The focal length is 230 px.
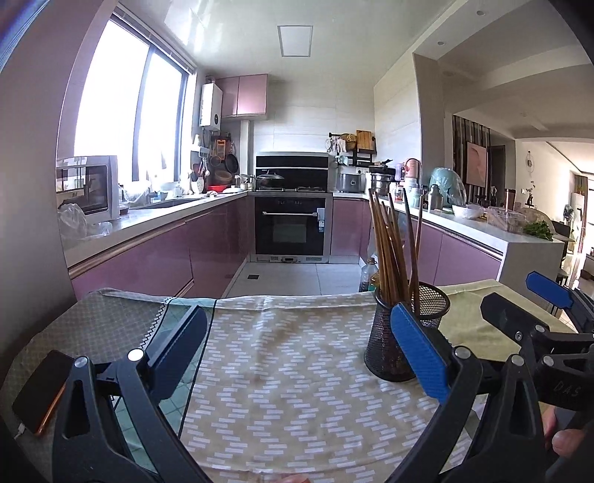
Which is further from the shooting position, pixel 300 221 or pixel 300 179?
pixel 300 179

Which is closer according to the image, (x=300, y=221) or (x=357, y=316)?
(x=357, y=316)

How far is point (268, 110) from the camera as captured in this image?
8.611 ft

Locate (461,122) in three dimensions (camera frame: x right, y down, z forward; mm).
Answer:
(2613, -1888, 2597)

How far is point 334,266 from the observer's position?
2470 mm

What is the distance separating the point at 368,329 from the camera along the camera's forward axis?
0.315m

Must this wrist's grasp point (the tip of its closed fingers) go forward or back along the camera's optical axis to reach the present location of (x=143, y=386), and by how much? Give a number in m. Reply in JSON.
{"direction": "back", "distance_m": 0.083}

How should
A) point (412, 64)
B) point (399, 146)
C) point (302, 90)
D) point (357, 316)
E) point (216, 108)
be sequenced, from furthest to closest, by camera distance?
point (302, 90) → point (216, 108) → point (399, 146) → point (412, 64) → point (357, 316)

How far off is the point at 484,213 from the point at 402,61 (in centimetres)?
174.0

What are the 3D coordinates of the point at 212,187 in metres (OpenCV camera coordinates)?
(-0.915, -0.561, 2.262)

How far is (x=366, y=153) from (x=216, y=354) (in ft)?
9.680

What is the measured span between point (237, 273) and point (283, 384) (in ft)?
6.648

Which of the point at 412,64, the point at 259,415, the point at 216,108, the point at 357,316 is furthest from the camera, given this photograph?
the point at 216,108

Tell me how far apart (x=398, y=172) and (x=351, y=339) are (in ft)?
6.423

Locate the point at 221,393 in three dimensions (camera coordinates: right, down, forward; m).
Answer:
(-0.083, 0.164, 0.195)

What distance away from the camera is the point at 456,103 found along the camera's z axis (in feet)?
7.609

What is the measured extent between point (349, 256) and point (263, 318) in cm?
230.4

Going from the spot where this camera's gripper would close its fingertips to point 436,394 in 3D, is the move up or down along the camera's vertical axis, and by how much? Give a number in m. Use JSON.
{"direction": "down", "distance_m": 0.023}

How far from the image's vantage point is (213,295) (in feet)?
4.718

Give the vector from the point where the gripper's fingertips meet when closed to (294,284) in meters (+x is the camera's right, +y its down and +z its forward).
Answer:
(-0.038, 0.367, 1.918)

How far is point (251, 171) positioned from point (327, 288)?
5.716ft

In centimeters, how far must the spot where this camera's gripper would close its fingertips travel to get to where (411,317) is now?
6.5

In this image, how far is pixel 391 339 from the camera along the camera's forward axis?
21.0 centimetres

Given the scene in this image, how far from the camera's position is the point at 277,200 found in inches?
93.71

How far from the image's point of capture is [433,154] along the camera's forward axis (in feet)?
5.221

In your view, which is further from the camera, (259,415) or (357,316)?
(357,316)

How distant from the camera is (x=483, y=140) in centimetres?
263.0
